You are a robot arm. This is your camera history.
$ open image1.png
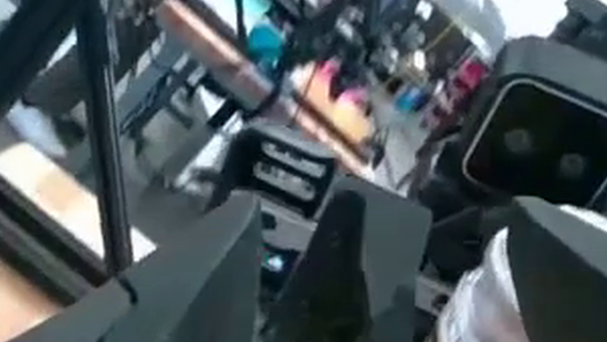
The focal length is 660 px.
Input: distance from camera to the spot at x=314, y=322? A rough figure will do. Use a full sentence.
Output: The distance between the lens and the spot at x=314, y=322 is 0.2 meters.
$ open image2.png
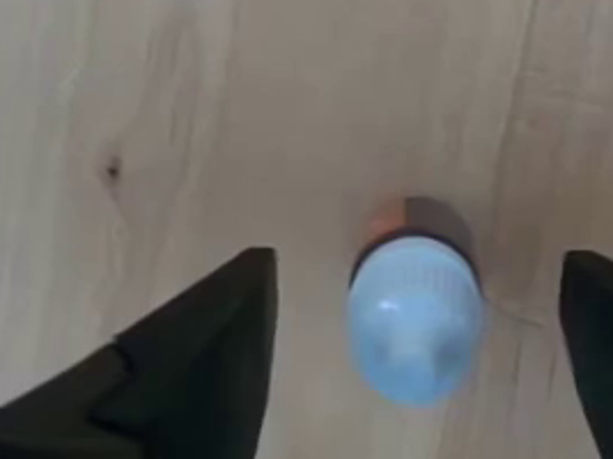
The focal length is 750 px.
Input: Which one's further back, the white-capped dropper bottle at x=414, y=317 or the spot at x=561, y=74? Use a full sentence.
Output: Out of the white-capped dropper bottle at x=414, y=317 and the spot at x=561, y=74, the one further from the camera is the spot at x=561, y=74.
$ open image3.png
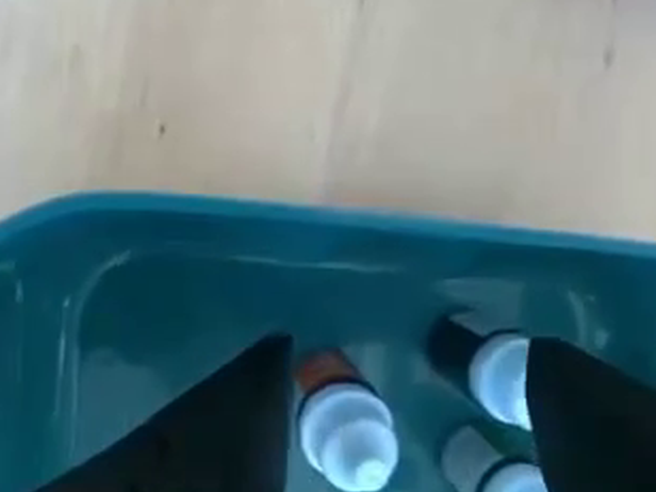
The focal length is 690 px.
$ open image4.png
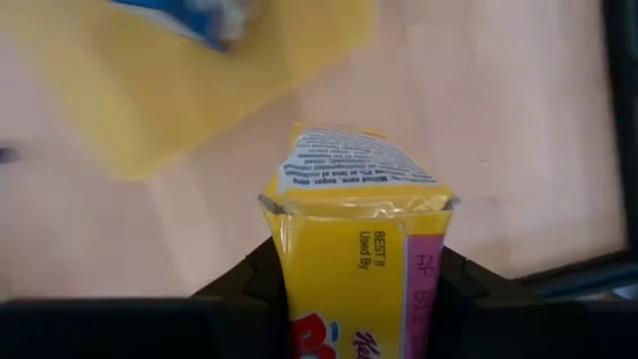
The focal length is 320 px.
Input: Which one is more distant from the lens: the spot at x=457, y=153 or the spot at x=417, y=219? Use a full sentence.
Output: Ranking the spot at x=457, y=153 and the spot at x=417, y=219 by depth, the farther comes out as the spot at x=457, y=153.
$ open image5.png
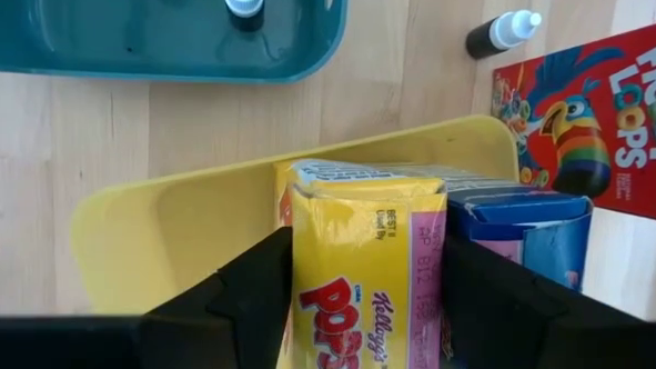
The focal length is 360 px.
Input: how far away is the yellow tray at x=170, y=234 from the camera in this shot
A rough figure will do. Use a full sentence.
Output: From the look of it, the yellow tray at x=170, y=234 is 0.2 meters from the camera.
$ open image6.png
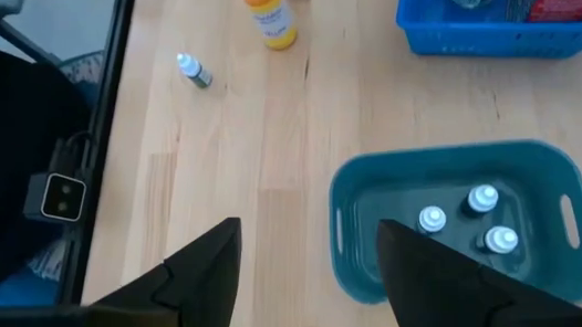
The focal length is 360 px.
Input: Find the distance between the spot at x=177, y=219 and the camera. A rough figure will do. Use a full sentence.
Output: The spot at x=177, y=219 has a depth from the camera of 0.4 meters.
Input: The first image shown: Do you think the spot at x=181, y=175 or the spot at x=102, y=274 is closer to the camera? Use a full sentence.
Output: Looking at the spot at x=181, y=175 and the spot at x=102, y=274, the camera sits closer to the spot at x=102, y=274.
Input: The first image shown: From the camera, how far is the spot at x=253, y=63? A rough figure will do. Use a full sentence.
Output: The distance between the lens and the spot at x=253, y=63 is 1.8 meters.
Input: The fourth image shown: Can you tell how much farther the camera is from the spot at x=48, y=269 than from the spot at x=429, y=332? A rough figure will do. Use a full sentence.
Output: Behind the spot at x=429, y=332, at a greater camera distance, sits the spot at x=48, y=269, by 0.2 meters.
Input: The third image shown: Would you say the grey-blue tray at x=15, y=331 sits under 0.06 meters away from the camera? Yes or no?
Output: No
